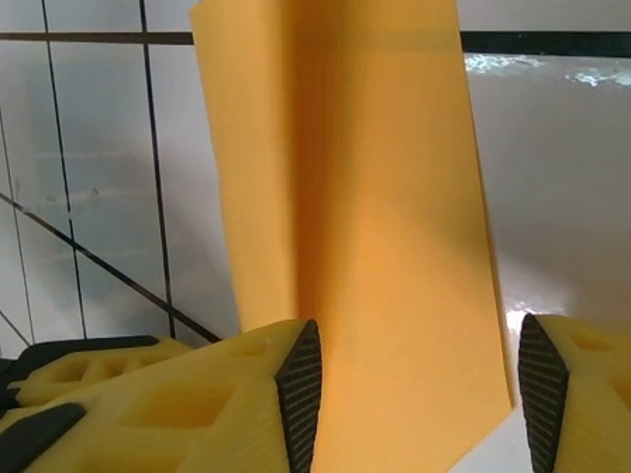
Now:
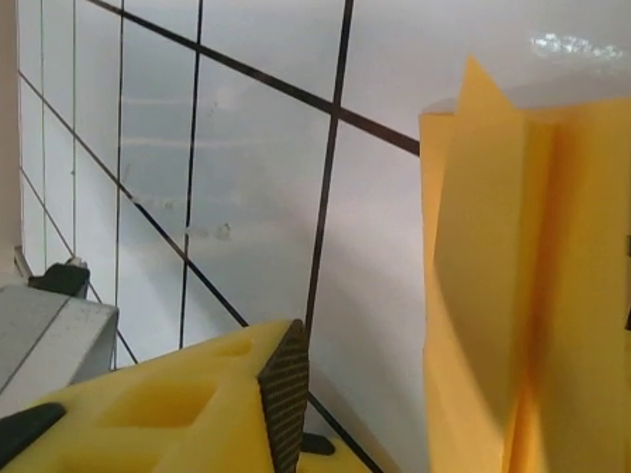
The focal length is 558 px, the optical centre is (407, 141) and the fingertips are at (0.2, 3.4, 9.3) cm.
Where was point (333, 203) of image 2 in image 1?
[160, 126]
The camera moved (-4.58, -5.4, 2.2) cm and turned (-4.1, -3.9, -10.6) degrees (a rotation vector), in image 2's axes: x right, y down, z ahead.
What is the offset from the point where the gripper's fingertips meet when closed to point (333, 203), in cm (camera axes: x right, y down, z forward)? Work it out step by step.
Same point in image 1: (160, 126)
Lens distortion: small
Without the rotation = (160, 126) rotated by (4.1, 3.9, 10.6) degrees = (213, 46)
Disparity in y = 46 - 203 = -157 px
Pixels from centre = 46 - 141 = -95 px
Depth = (focal length · move down - pixels from centre · move ahead) / disparity = (558 · (-5.4) - (-95) · 2.2) / (-157) = (-3013.2 - (-209)) / (-157) = -2804.2 / (-157) = 17.9 cm
Right of the camera = (x - centre x) · depth / focal length = (333 - 407) · 17.9 / 558 = -2.4 cm
Down from the camera = (y - centre y) · depth / focal length = (203 - 141) · 17.9 / 558 = 2.0 cm
From the fingertips = (right, down, depth) - fingertips = (-2.4, 2.0, 17.9) - (0.2, 3.4, 9.3) = (-2.6, -1.4, 8.6) cm
Is that point where the fingertips would close? no
